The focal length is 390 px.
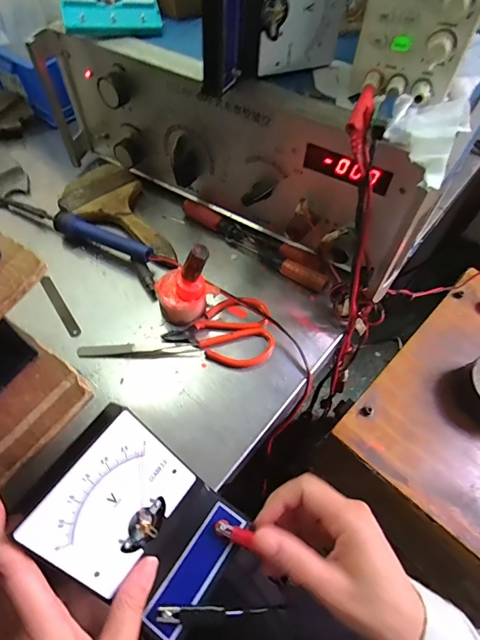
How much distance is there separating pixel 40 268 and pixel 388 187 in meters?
0.285

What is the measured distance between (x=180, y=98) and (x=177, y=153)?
0.055 meters

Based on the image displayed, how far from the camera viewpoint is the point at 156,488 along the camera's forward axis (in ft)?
0.862

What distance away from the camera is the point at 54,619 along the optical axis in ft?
0.683

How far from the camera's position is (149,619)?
0.242 m

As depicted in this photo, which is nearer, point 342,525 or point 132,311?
point 342,525

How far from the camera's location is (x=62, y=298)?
415 mm

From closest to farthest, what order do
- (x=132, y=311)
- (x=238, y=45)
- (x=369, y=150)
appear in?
(x=369, y=150) < (x=238, y=45) < (x=132, y=311)

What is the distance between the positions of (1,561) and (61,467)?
0.058 meters

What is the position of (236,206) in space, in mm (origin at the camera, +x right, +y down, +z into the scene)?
(-5, -132, 463)

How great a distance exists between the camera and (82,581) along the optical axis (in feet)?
0.746

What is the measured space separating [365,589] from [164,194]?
471 millimetres

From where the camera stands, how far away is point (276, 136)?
0.370m

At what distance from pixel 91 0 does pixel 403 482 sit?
60.3 centimetres

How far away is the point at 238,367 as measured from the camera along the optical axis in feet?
1.217

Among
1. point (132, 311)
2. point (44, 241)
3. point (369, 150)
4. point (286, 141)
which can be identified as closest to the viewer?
point (369, 150)

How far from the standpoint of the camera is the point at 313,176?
0.378 m

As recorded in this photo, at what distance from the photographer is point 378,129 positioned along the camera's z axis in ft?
0.934

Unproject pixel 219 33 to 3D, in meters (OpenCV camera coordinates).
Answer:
(-0.016, -0.217, 0.307)

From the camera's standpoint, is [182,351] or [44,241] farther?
[44,241]

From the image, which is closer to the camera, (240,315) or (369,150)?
(369,150)

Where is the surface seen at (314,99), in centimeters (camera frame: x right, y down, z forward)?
(6.5, -19.3, 35.3)

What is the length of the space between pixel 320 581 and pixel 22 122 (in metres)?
0.677
